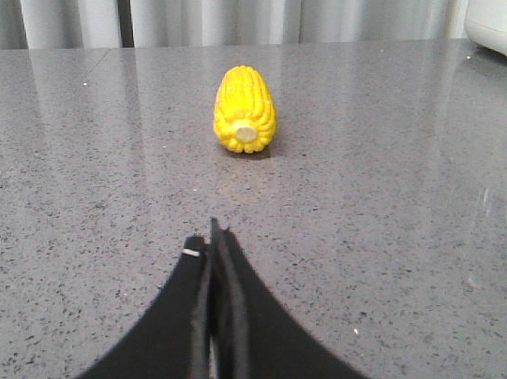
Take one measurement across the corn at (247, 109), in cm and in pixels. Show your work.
True size ≈ 5.1 cm
Edge pixels: (214, 108), (275, 111)
Size in pixels = √((275 - 214)² + (111 - 108)²) = 61 px
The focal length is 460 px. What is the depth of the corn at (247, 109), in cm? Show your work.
Depth = focal length × true size / size in pixels = 460 × 5.1 / 61 = 38.5 cm
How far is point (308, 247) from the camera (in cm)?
26.6
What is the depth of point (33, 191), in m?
0.333
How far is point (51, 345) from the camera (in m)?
0.208
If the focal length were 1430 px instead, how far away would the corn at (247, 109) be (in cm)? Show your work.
Depth = focal length × true size / size in pixels = 1430 × 5.1 / 61 = 119.6 cm
